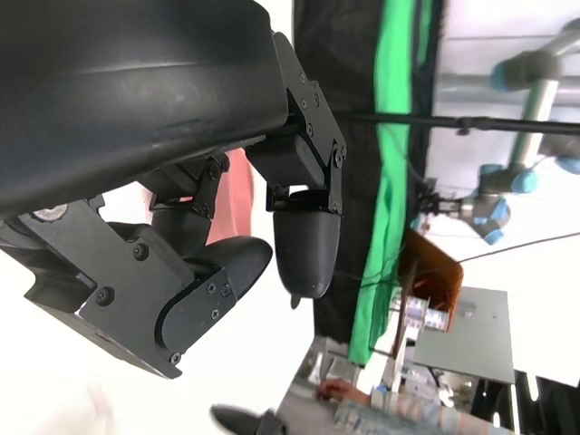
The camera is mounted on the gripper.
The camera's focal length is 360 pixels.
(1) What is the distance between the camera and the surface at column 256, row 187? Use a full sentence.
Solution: Relative to the camera, the surface at column 256, row 187 sits at a depth of 52.8 cm.
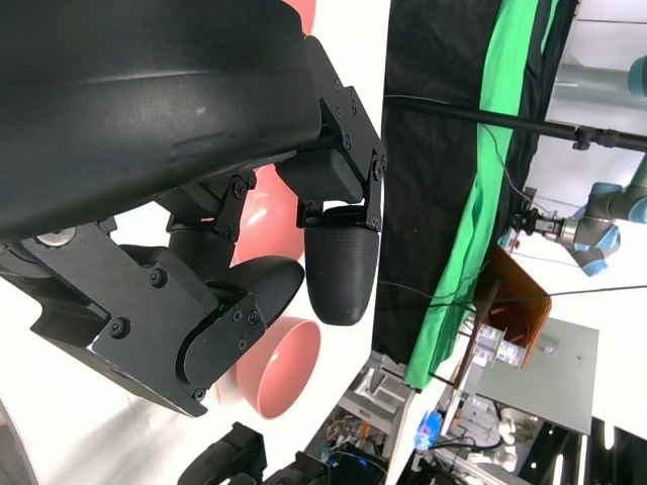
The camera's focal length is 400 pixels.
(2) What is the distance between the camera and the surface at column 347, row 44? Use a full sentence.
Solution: Relative to the camera, the surface at column 347, row 44 sits at a depth of 45.5 cm.
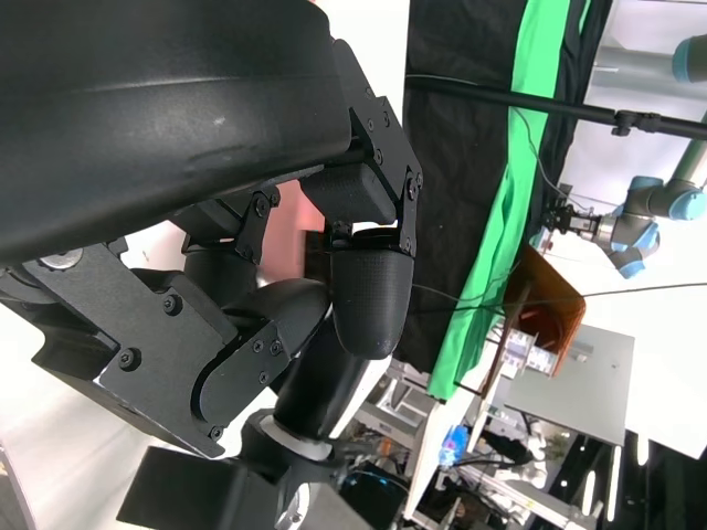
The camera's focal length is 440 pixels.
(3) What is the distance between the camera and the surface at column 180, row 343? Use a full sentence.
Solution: Relative to the camera, the surface at column 180, row 343 sits at a depth of 8.6 cm.
